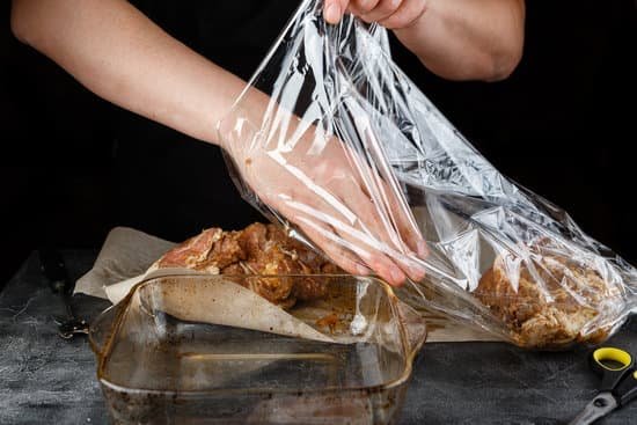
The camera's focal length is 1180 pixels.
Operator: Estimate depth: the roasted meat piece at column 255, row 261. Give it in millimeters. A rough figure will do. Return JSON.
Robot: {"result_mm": 1104}
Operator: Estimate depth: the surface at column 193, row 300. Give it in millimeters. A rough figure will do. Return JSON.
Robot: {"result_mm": 995}
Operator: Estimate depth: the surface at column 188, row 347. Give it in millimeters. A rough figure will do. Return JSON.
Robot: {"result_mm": 991}
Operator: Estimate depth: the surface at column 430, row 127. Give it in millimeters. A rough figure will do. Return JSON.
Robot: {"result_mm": 1077}
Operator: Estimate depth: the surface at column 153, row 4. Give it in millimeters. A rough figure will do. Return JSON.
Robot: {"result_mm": 1306}
